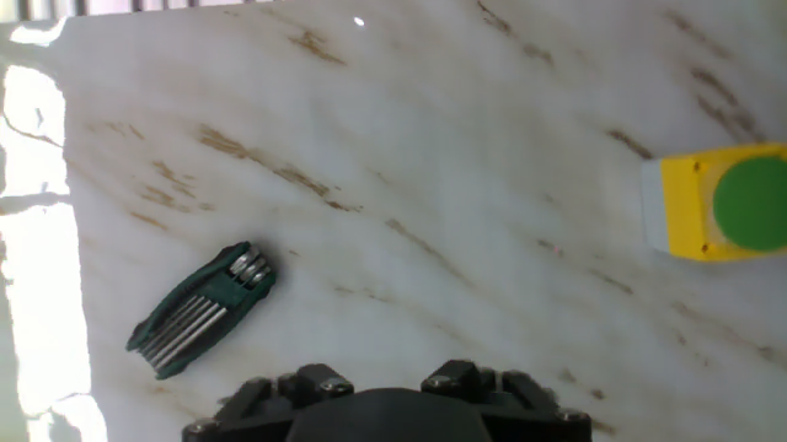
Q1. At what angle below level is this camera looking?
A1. 86 deg

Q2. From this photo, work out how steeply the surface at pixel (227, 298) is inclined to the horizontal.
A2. 10 deg

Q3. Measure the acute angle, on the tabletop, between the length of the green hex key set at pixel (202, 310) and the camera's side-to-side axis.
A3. 44 deg

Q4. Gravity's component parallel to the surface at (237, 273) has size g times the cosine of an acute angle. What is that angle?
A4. 78 deg

